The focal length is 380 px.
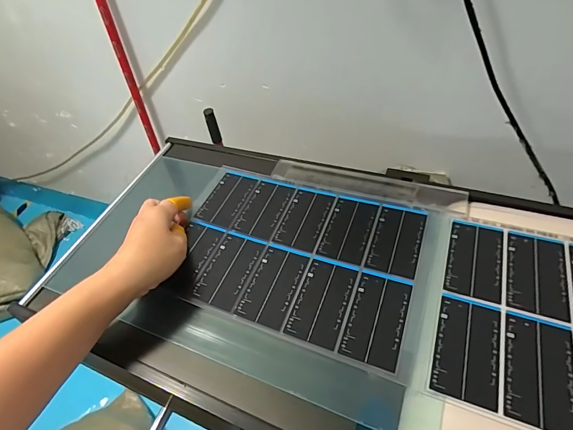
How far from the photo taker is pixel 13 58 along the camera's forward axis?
4.344 ft

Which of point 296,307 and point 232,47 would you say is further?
point 232,47

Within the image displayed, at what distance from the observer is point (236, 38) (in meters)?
0.78

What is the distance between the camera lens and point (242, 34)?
2.550ft

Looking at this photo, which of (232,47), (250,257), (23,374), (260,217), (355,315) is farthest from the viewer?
(232,47)

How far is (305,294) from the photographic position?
14.78 inches

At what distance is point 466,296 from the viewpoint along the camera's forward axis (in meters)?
0.36

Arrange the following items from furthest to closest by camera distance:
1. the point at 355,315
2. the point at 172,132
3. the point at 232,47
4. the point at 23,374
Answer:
the point at 172,132 > the point at 232,47 > the point at 355,315 > the point at 23,374

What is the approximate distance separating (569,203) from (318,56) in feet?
1.86

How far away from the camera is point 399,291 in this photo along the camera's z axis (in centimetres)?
37.1

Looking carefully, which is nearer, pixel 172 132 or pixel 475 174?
pixel 475 174

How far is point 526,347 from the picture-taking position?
13.00 inches

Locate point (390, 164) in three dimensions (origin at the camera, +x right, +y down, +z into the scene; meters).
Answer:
(0.238, -0.117, 0.905)

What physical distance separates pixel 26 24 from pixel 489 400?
1721mm

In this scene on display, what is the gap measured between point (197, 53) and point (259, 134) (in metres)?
0.23

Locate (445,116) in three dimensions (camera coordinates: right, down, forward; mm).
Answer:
(320, -200, 808)

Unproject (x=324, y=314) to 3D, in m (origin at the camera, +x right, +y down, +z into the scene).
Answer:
(0.035, 0.093, 0.359)

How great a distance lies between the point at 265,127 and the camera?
2.983ft

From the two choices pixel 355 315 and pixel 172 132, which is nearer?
pixel 355 315

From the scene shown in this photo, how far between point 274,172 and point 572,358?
1.156 ft

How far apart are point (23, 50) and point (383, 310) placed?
161.2 centimetres

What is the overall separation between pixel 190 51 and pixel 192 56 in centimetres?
1.2

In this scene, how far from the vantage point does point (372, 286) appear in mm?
377
